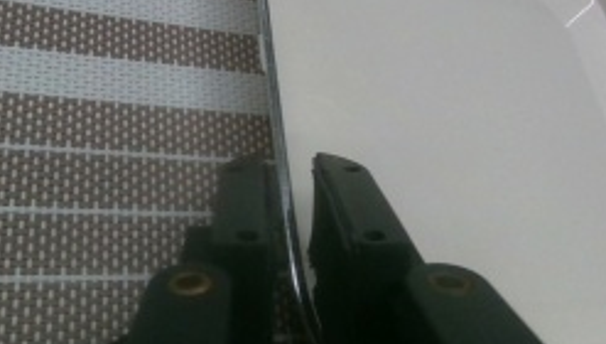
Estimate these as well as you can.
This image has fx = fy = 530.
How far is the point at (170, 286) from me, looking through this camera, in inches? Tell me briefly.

In this image, the depth of the point at (170, 286) is roughly 2.6 inches.

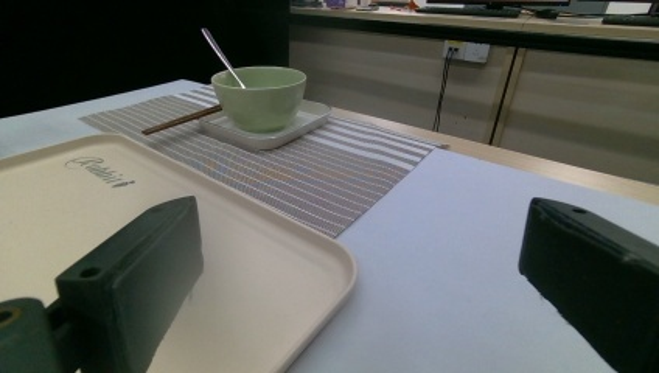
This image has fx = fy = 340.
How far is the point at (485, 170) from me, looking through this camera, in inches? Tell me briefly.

In this image, the depth of the point at (485, 170) is roughly 14.5 inches.

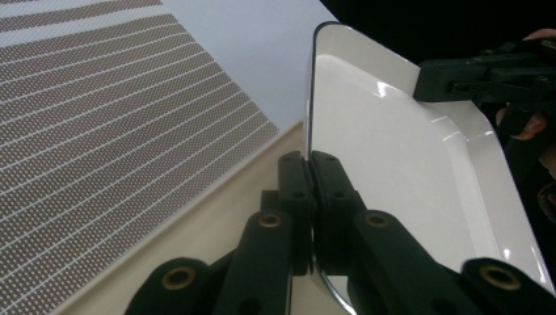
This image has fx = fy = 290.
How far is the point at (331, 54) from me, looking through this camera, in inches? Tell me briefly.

In this image, the depth of the point at (331, 54) is roughly 8.6 inches.

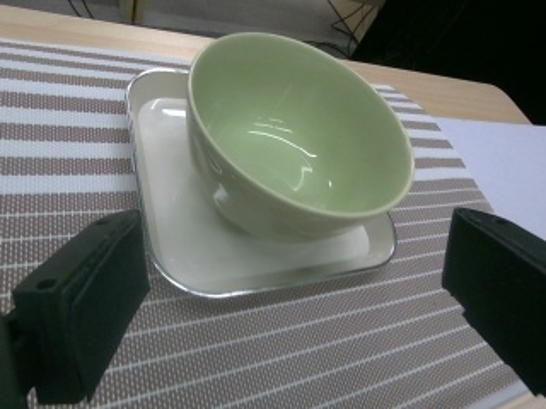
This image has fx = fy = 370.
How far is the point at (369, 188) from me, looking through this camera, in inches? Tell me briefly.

In this image, the depth of the point at (369, 188) is roughly 8.1 inches.

